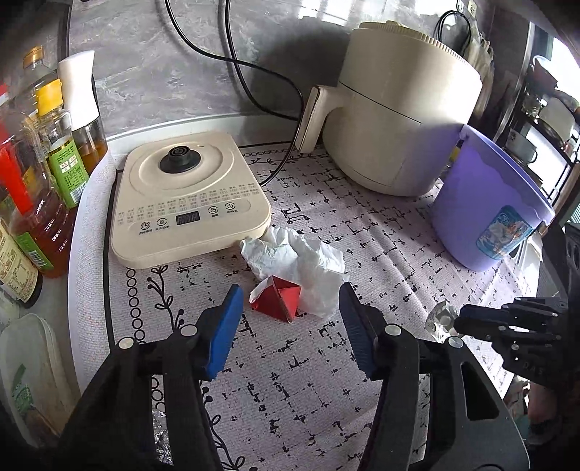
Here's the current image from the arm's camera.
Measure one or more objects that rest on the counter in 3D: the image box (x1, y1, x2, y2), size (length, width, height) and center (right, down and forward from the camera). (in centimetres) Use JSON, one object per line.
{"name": "beige induction cooker", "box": [111, 132, 272, 269], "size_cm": [21.4, 16.6, 4.4], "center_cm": [-13.0, -6.2, 23.9]}

